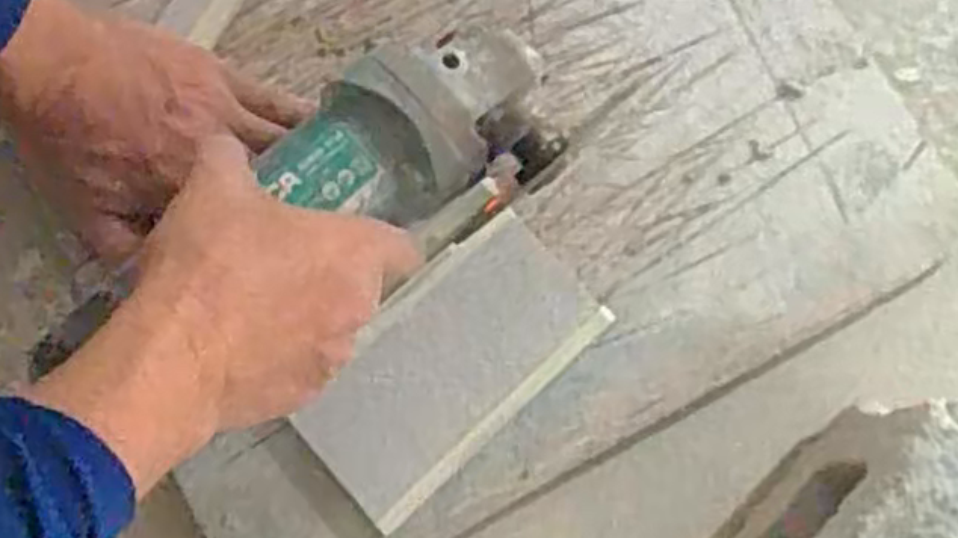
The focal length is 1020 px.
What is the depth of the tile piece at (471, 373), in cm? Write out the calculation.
Edge pixels: (331, 478), (559, 258)
Physical size ≈ 15.2 cm
Apparent size = √((559 − 331)² + (478 − 258)²) = 317 px
Distance = focal length × physical size ÷ apparent size = 1020 × 15.2 ÷ 317 = 48.9 cm
